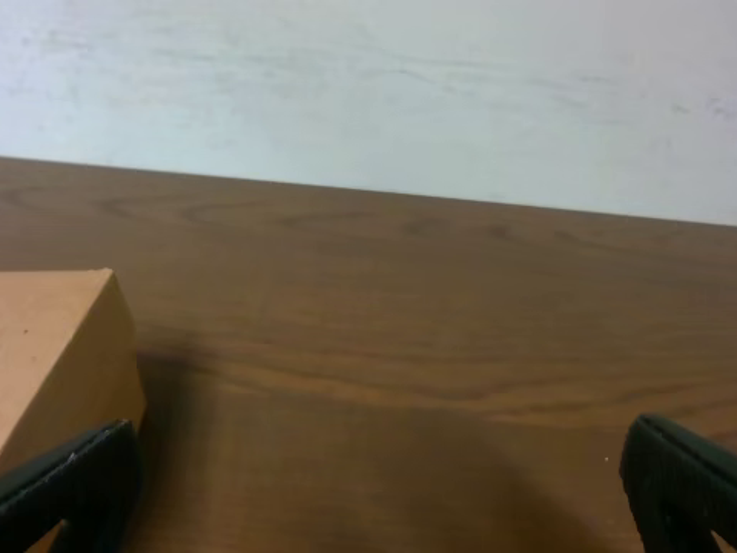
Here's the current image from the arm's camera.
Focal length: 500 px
The estimated depth of the point at (390, 301) from the camera is 416 mm.
The depth of the point at (544, 28) minus the depth of the point at (185, 504) comes out to 243 mm.
The Euclidean distance from the point at (380, 91) to the point at (653, 274) measures 341 mm.
The image puts the point at (653, 274) at a depth of 483 mm.
Between the point at (71, 231) and the point at (571, 498), the lens is nearest to the point at (571, 498).
Measured in 3D, the distance from the point at (185, 504) to the point at (571, 498) is 206 mm.
